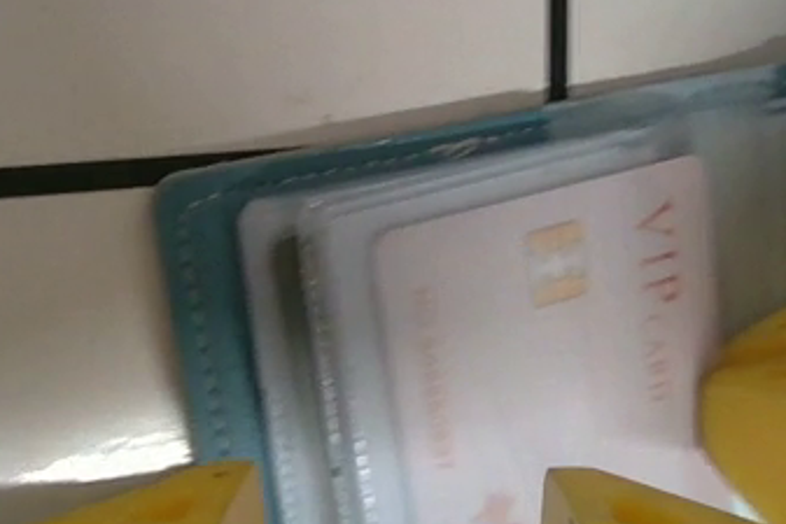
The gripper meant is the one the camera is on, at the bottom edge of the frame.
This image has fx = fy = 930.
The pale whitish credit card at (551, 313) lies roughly 4.8cm from the fingertips.
